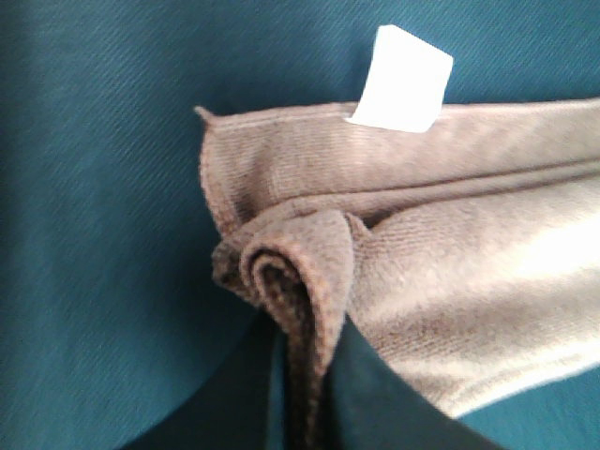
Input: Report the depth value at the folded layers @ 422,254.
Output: 150 mm
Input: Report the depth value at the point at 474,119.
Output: 165 mm
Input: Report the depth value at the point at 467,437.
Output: 61 mm
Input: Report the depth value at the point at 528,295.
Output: 167 mm
